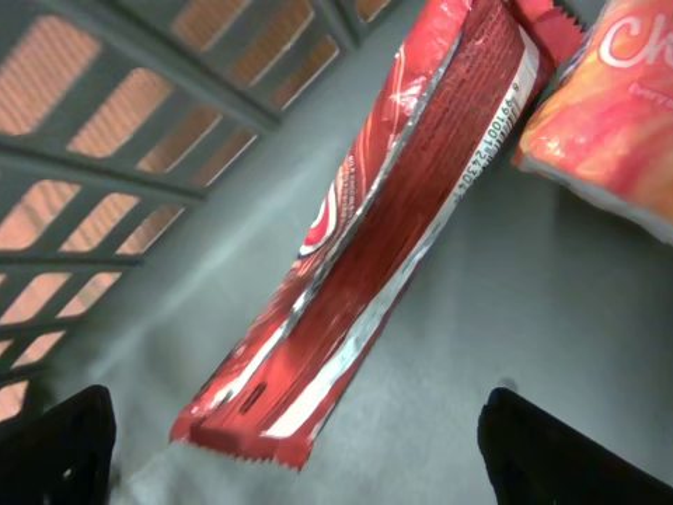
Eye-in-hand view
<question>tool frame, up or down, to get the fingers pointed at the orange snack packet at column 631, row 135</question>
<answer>It's up.</answer>
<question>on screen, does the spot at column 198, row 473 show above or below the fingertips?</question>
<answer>The spot at column 198, row 473 appears below the fingertips in the 2D image.</answer>
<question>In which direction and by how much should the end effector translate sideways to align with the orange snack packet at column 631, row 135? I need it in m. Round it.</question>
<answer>About 0.08 m right.</answer>
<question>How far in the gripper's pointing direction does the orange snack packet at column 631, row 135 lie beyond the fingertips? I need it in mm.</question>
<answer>Something like 38 mm.</answer>
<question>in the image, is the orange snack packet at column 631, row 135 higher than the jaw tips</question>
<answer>Yes.</answer>
